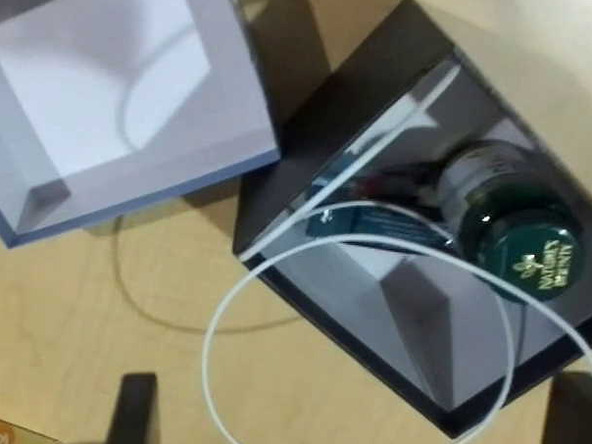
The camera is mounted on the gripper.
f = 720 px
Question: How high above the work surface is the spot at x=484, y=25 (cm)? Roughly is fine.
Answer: 0 cm

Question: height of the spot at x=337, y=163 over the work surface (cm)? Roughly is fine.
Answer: 11 cm

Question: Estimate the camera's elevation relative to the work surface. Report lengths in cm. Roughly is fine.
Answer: 39 cm

